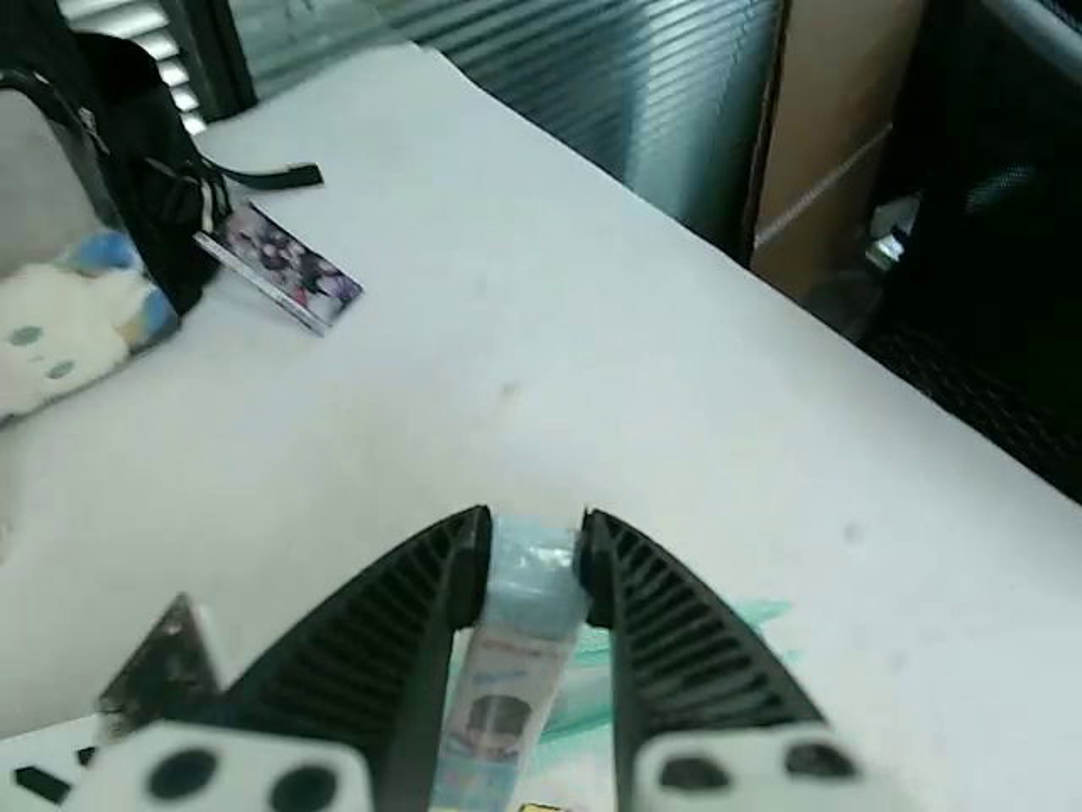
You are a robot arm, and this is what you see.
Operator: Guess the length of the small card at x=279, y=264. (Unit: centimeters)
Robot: About 9.7 centimeters.
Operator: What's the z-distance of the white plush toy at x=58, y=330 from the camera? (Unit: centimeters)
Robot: It's roughly 44.0 centimeters from the lens.
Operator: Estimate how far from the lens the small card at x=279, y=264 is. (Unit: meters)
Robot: 0.520 meters or so.
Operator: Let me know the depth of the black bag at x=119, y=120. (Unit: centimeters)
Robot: 43.1 centimeters.
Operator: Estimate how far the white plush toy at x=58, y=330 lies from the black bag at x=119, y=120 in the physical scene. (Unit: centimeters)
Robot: About 12.4 centimeters, straight-line.
